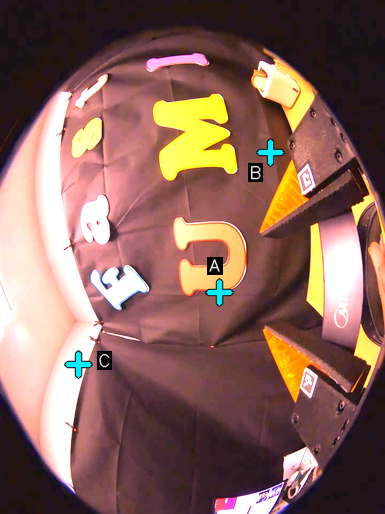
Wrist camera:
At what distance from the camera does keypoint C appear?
76.7 centimeters
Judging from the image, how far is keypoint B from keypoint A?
56.6 centimeters
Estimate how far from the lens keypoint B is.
44.2 centimeters
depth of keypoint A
63.4 centimeters
